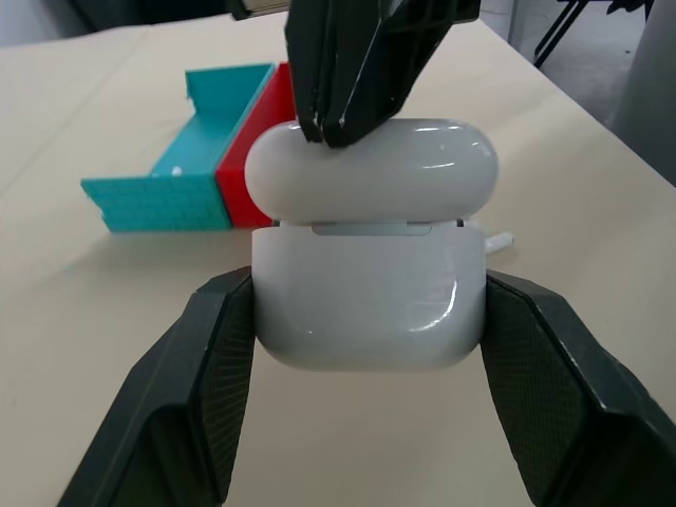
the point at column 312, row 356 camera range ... 8.6 centimeters
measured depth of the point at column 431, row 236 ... 8.5 centimeters
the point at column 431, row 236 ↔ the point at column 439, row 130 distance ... 2.1 centimeters
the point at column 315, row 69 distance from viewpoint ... 8.3 centimeters
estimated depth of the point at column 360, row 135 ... 8.1 centimeters
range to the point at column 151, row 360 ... 6.5 centimeters
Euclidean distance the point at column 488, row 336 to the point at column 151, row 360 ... 6.6 centimeters
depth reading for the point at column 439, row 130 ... 8.4 centimeters
